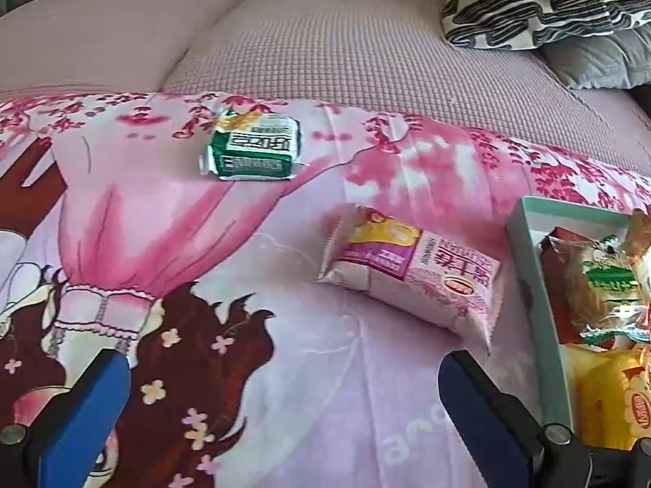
30 mm wide hole, the green pack seen at (253, 143) pass or not
Yes or no? Answer: No.
depth of the green pack seen at (253, 143)
Report lengths in millimeters. Answer in a sentence. Answer: That's 255 mm.
